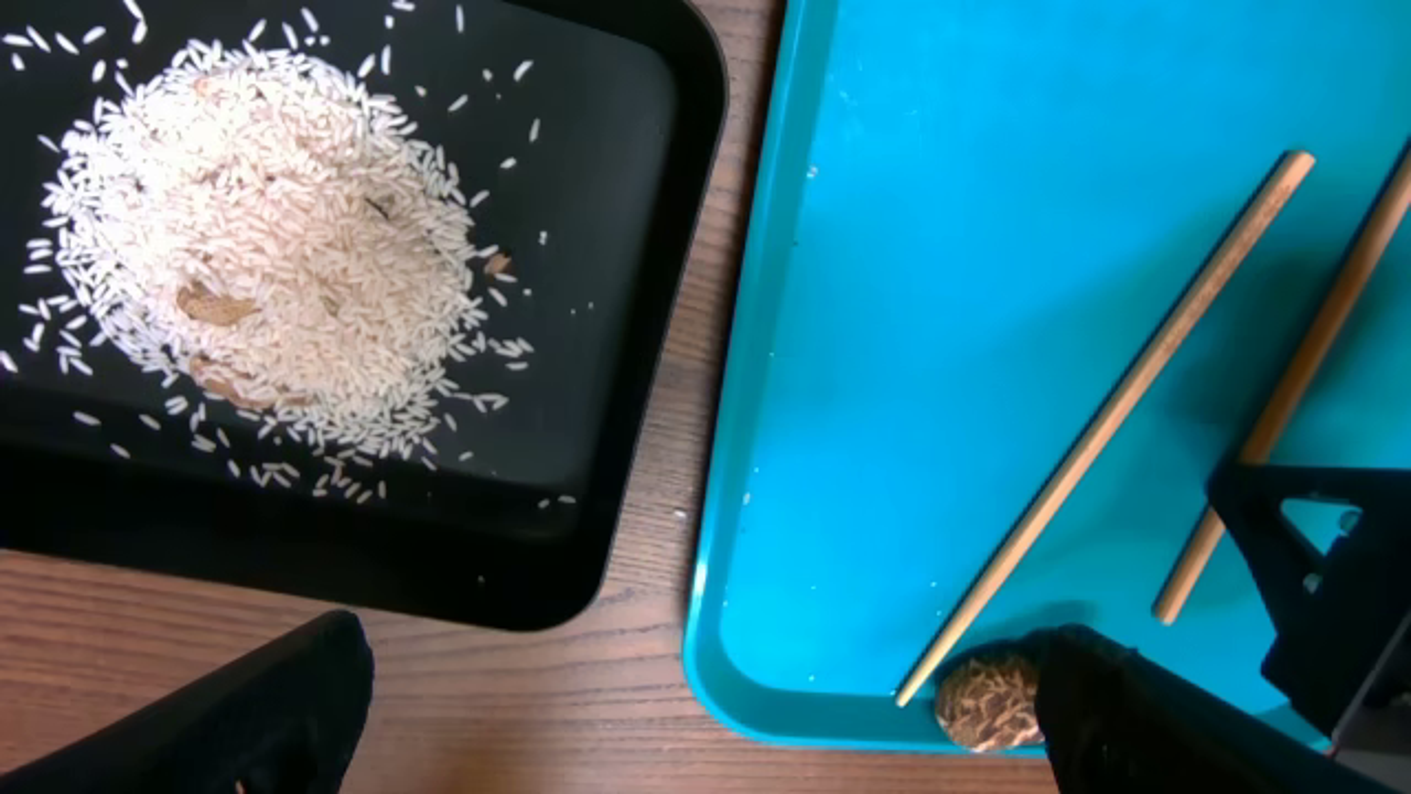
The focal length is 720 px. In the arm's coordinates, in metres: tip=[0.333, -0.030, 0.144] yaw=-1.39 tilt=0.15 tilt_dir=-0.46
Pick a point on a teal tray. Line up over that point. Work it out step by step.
Teal tray: at (1021, 146)
Spot straight below the gripper: (665, 350)
Offset right in the picture ~ 0.112 m
Offset up in the picture ~ 0.065 m
Picture right, in the arm's axes = (cos(yaw), sin(yaw)) = (cos(-1.39), sin(-1.39)) = (0.180, -0.984)
Picture up, in the arm's axes = (-sin(yaw), cos(yaw)) = (0.984, 0.180)
Move = offset right * picture right + offset up * picture up = 0.112 * (0.180, -0.984) + 0.065 * (0.984, 0.180) = (0.084, -0.099) m
Goal = tip + move = (0.333, -0.030) + (0.084, -0.099) = (0.417, -0.129) m
Distance to move = sqrt(0.084**2 + (-0.099)**2) = 0.130 m
Lined up before the move (within 0.02 m)? 0.130 >= 0.02, so no
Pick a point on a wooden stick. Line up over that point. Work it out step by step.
Wooden stick: at (1266, 206)
Spot straight below the gripper: (665, 350)
Offset right in the picture ~ 0.194 m
Offset up in the picture ~ 0.048 m
Picture right, in the arm's axes = (cos(yaw), sin(yaw)) = (cos(-1.39), sin(-1.39)) = (0.180, -0.984)
Picture up, in the arm's axes = (-sin(yaw), cos(yaw)) = (0.984, 0.180)
Move = offset right * picture right + offset up * picture up = 0.194 * (0.180, -0.984) + 0.048 * (0.984, 0.180) = (0.082, -0.182) m
Goal = tip + move = (0.333, -0.030) + (0.082, -0.182) = (0.415, -0.212) m
Distance to move = sqrt(0.082**2 + (-0.182)**2) = 0.200 m
Lined up before the move (within 0.02 m)? 0.200 >= 0.02, so no
